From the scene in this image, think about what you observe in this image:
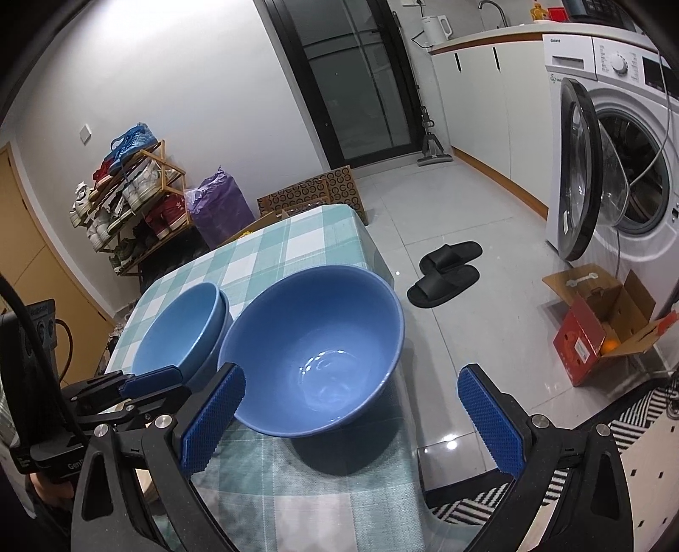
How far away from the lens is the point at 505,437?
64mm

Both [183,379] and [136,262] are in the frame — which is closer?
[183,379]

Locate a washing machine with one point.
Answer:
[627, 169]

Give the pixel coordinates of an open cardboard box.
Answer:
[602,331]

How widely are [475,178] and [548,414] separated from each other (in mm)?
1410

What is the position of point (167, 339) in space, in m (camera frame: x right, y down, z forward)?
(-0.267, 0.066, 0.307)

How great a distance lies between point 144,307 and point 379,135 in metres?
1.802

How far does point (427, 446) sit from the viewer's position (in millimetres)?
556

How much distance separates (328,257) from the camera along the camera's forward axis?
0.430 meters

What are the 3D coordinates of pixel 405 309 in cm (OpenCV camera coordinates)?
(18.3, 5.0, 88.1)

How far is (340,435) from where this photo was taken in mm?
223

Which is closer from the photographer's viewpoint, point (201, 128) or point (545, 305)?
point (545, 305)

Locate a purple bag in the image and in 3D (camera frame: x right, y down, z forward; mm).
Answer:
(221, 204), at (-552, -384, 960)

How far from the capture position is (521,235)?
0.942 metres

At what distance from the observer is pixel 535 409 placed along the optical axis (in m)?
0.507

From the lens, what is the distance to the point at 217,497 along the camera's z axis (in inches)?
7.57

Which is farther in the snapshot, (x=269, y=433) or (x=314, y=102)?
(x=314, y=102)

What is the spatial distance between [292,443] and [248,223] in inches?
45.00

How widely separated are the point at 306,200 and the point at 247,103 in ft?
1.900

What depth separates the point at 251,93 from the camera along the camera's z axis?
2.783 ft

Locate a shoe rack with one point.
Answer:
(127, 204)
